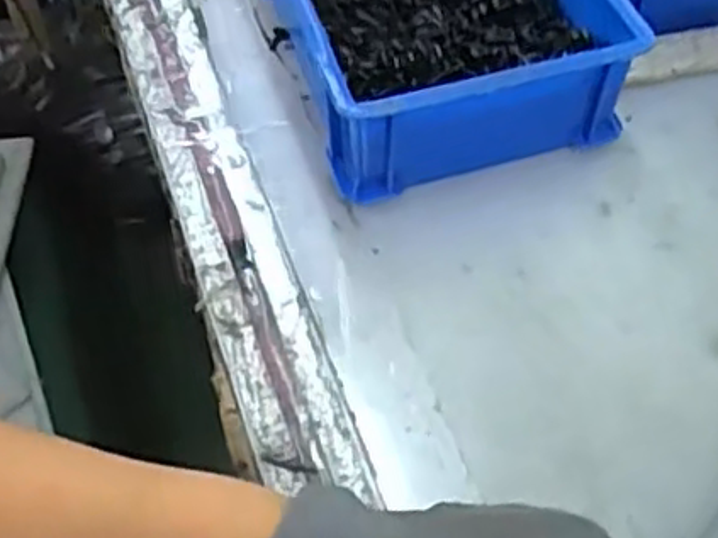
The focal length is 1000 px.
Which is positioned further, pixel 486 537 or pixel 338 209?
pixel 338 209

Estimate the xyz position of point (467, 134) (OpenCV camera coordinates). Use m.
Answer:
(0.049, -0.061, 0.447)

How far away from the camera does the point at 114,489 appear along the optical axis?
301 millimetres

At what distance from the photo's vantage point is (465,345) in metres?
0.414

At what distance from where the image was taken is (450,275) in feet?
1.423

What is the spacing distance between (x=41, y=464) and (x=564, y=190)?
0.868 ft

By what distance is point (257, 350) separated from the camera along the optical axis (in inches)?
16.15

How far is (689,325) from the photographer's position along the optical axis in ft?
1.358

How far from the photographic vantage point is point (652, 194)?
46.0 cm

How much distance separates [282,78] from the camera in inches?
19.85

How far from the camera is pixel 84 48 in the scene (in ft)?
4.401

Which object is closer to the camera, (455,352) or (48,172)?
(455,352)

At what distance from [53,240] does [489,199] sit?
3.407 ft

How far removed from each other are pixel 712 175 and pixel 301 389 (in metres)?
0.220

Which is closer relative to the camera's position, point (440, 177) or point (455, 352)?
point (455, 352)

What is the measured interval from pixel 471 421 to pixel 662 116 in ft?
0.642

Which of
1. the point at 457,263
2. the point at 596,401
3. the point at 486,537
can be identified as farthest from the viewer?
the point at 457,263

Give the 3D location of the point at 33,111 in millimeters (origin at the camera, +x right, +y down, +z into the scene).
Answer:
(-434, -212, 1352)

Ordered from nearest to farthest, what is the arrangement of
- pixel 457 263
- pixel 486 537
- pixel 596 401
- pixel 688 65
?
pixel 486 537
pixel 596 401
pixel 457 263
pixel 688 65

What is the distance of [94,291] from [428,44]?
102.0 cm

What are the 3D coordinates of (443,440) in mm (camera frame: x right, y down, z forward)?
(34, 67, 395)

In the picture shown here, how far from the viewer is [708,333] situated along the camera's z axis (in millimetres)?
412

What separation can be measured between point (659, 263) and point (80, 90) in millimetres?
1076
